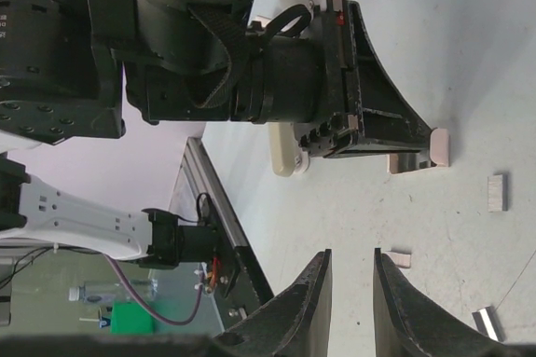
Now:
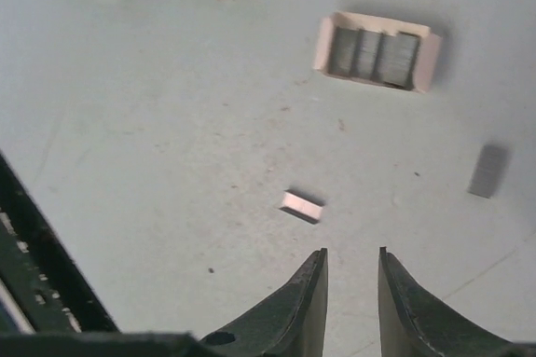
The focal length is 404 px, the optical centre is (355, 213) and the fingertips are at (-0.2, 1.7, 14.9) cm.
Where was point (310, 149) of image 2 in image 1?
[398, 220]
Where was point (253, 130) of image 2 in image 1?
[368, 219]
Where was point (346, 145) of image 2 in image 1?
[415, 210]
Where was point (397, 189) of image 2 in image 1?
[449, 227]
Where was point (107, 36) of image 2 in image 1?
[303, 195]
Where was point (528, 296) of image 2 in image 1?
out of view
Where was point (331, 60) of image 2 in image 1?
[399, 165]
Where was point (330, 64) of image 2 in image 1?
[399, 167]
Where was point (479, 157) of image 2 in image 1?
[491, 184]
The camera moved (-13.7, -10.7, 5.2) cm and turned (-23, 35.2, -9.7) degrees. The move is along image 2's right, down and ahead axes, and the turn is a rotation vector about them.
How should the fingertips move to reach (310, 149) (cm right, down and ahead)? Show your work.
In image 1: (398, 220)
Lens distortion: small
Corrected for the turn = (398, 220) rotated by (23, -35.2, 9.7) degrees = (134, 17)
Disparity in x = 134 - 310 = -176 px
Pixels from centre = 134 - 355 = -221 px
Depth = (focal length × move right - pixels from centre × move ahead) / disparity = (404 × (-13.7) - (-221) × 5.2) / (-176) = (-5534.8 - (-1149.2)) / (-176) = -4385.6 / (-176) = 24.9 cm
Right of the camera = (x - centre x) × depth / focal length = (310 - 355) × 24.9 / 404 = -2.8 cm
Down from the camera = (y - centre y) × depth / focal length = (149 - 213) × 24.9 / 404 = -3.9 cm
From the fingertips = (right, down, depth) - fingertips = (-2.8, -3.9, 24.9) - (-0.2, 1.7, 14.9) = (-2.6, -5.6, 10.0) cm
Between the fingers? no
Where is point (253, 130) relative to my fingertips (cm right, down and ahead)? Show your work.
In image 1: (368, 219)
Lens distortion: small
Corrected for the turn = (368, 219) rotated by (23, -35.2, 9.7) degrees = (90, 3)
Disparity in x = 90 - 253 = -163 px
Pixels from centre = 90 - 355 = -265 px
Depth = (focal length × move right - pixels from centre × move ahead) / disparity = (404 × (-13.7) - (-265) × 5.2) / (-163) = (-5534.8 - (-1378)) / (-163) = -4156.8 / (-163) = 25.5 cm
Right of the camera = (x - centre x) × depth / focal length = (253 - 355) × 25.5 / 404 = -6.4 cm
Down from the camera = (y - centre y) × depth / focal length = (130 - 213) × 25.5 / 404 = -5.2 cm
From the fingertips = (right, down, depth) - fingertips = (-6.4, -5.2, 25.5) - (-0.2, 1.7, 14.9) = (-6.2, -6.9, 10.6) cm
Between the fingers? no
